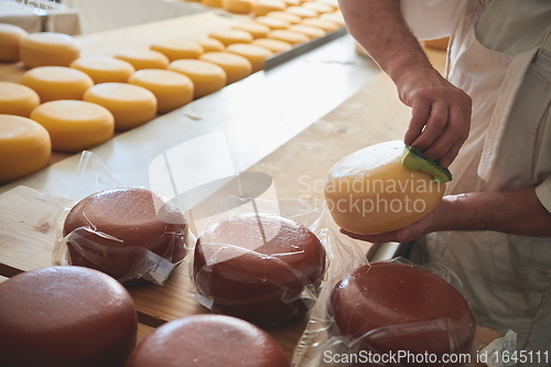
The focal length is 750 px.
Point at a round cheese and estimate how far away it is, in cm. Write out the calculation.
Position in the image: (379, 191)
Opposite edges: (325, 192), (444, 190)
Apparent size = sqrt((444 - 325)^2 + (192 - 190)^2) = 119 px
Actual size: about 17.8 cm
Depth = focal length * actual size / apparent size = 750 * 17.8 / 119 = 112.2 cm
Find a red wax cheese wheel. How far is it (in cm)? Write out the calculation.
Position in the image: (402, 311)
Opposite edges: (332, 294), (474, 328)
Apparent size = sqrt((474 - 332)^2 + (328 - 294)^2) = 146 px
Actual size: about 18.7 cm
Depth = focal length * actual size / apparent size = 750 * 18.7 / 146 = 96.1 cm
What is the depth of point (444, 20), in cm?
145.7
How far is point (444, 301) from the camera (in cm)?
97.3
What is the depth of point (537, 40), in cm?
128.3
